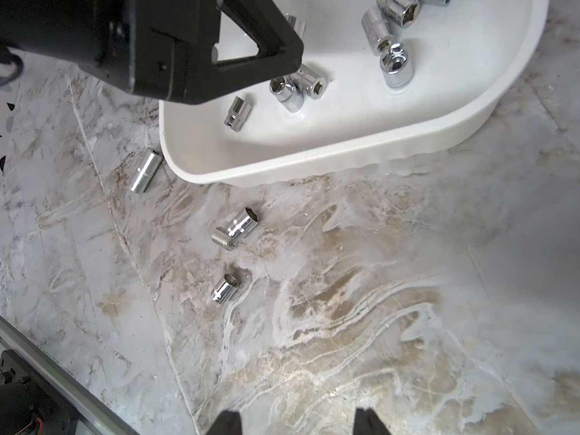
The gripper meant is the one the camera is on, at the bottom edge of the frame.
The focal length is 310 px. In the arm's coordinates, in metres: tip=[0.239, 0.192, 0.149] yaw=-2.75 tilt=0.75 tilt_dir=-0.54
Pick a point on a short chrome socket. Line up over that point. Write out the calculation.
Short chrome socket: at (397, 68)
Going straight down, the gripper lands at: (394, 351)
Gap right in the image ≈ 0.011 m
Gap up in the image ≈ 0.178 m
Image right, in the arm's axes = (cos(yaw), sin(yaw)) = (cos(-2.75), sin(-2.75)) = (-0.924, -0.382)
Image up, in the arm's axes = (-sin(yaw), cos(yaw)) = (0.382, -0.924)
Move = gap right * image right + gap up * image up = 0.011 * (-0.924, -0.382) + 0.178 * (0.382, -0.924) = (0.058, -0.169) m
Goal = tip + move = (0.239, 0.192) + (0.058, -0.169) = (0.297, 0.023) m
Distance to move = sqrt(0.058^2 + (-0.169)^2) = 0.179 m
Lined up before the move (within 0.02 m)? 0.179 >= 0.02, so no
